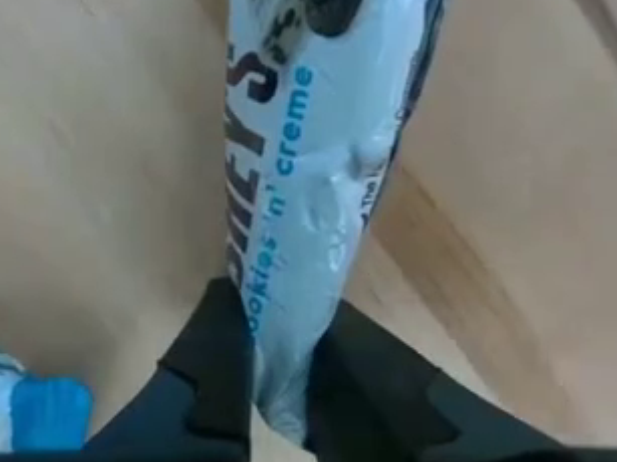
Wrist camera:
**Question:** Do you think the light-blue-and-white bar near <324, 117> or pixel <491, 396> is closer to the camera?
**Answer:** the light-blue-and-white bar near <324, 117>

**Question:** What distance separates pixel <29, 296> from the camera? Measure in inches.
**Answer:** 4.4 in

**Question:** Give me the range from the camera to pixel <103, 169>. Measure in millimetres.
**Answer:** 104 mm

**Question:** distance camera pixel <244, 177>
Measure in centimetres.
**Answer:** 8.1 cm

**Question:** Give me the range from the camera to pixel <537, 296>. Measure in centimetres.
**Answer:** 10.9 cm

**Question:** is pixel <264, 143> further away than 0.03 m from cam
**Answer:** yep

